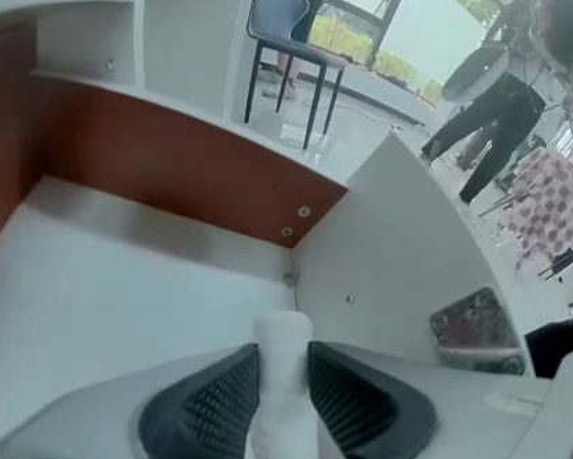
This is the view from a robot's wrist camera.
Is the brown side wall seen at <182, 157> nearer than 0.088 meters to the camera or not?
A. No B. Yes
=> A. No
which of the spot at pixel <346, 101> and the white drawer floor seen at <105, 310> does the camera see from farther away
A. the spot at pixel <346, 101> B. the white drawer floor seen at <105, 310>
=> A. the spot at pixel <346, 101>
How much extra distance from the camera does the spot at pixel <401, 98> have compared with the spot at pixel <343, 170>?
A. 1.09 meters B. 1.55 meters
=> B. 1.55 meters
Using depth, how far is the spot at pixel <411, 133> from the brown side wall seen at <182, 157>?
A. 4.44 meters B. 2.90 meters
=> B. 2.90 meters
